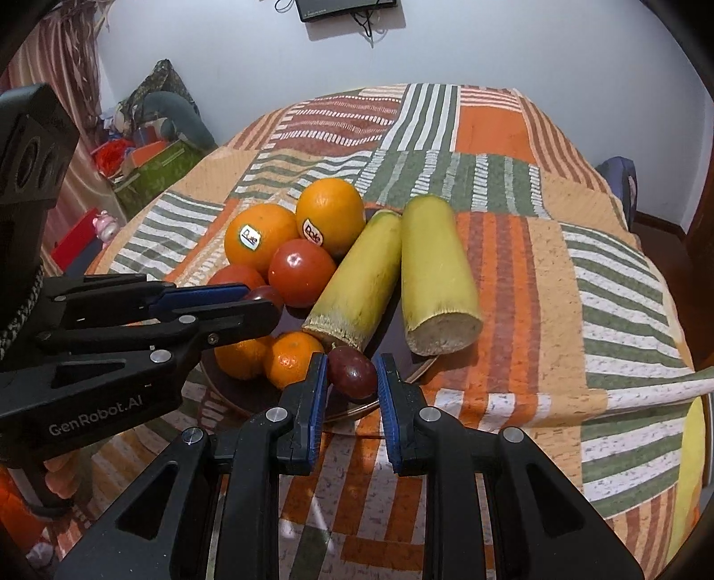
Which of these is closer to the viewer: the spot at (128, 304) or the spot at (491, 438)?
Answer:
When the spot at (128, 304) and the spot at (491, 438) are compared by distance to the camera, the closer is the spot at (491, 438).
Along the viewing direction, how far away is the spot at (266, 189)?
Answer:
The estimated depth of the spot at (266, 189) from the camera is 0.347 m.
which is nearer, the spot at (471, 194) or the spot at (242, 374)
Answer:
Between the spot at (471, 194) and the spot at (242, 374), the lens is nearest to the spot at (242, 374).
